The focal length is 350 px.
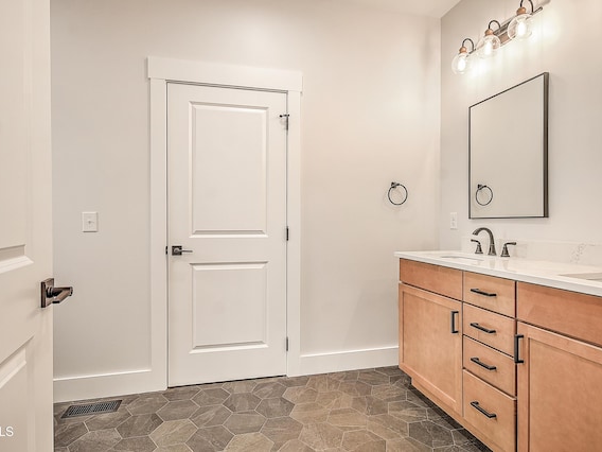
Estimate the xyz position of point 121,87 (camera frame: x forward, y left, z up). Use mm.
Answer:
(2300, 1177, 905)

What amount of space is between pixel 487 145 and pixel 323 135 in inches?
44.4

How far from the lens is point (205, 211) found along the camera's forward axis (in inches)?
96.6

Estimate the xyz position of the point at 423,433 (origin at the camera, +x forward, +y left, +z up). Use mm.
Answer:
(1901, -657, -1114)

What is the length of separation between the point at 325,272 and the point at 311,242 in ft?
0.84

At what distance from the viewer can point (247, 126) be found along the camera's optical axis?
2516mm

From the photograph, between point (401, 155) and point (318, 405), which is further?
point (401, 155)

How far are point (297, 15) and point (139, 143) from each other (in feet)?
4.82

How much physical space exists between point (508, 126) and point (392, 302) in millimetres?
1486

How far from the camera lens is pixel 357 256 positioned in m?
2.74

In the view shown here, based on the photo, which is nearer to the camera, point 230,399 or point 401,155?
point 230,399

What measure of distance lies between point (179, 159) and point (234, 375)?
1556mm

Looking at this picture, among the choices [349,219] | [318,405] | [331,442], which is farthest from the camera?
[349,219]

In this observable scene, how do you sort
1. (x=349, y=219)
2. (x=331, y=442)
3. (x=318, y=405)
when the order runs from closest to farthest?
(x=331, y=442) < (x=318, y=405) < (x=349, y=219)

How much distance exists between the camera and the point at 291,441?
1824 mm

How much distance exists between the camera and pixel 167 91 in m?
2.38

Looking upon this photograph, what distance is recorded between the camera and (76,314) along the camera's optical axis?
2262 millimetres

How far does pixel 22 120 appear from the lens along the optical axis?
747mm

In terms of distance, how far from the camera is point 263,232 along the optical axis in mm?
2568

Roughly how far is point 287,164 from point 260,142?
25 centimetres

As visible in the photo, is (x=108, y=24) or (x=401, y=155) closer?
(x=108, y=24)

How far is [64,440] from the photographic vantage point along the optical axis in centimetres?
182

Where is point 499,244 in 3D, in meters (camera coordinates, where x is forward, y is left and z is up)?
(2.32, -1.30, -0.12)
